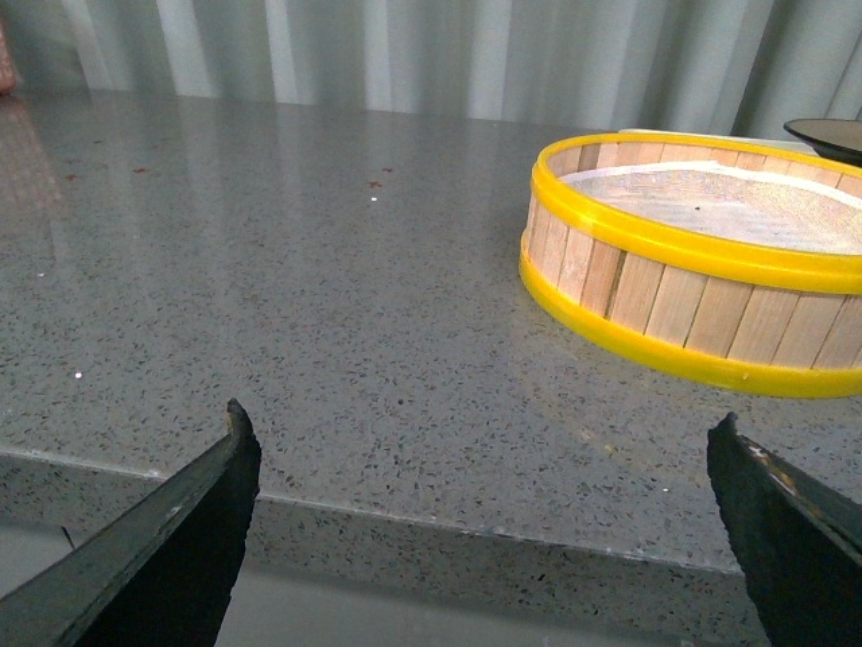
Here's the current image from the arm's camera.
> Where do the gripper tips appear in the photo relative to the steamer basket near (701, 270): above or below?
below
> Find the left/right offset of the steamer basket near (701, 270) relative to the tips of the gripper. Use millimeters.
102 right
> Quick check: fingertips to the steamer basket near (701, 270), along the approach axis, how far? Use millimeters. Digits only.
125
